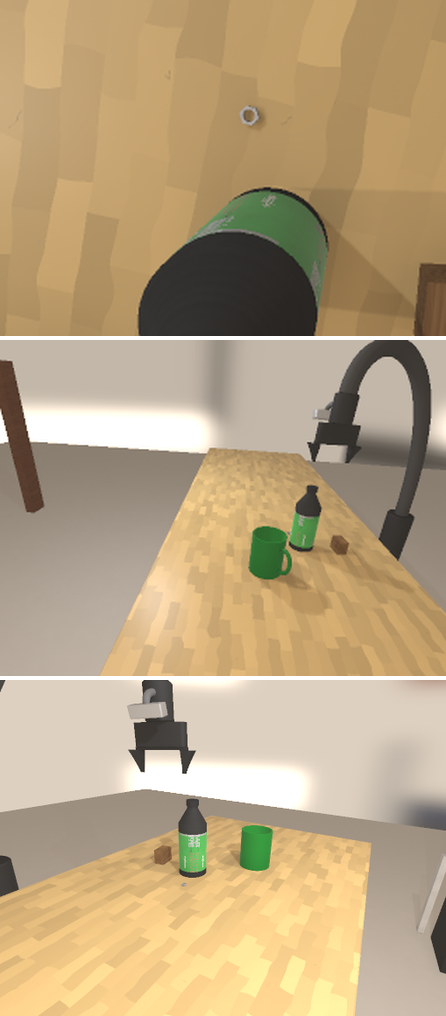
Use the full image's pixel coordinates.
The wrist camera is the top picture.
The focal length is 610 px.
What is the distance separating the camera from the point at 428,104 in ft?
1.096

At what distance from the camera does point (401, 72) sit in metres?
0.335

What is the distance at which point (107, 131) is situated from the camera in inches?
14.72

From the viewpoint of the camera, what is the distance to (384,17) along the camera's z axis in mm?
334

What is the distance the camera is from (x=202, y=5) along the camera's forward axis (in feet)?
1.159

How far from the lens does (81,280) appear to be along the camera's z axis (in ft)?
1.281
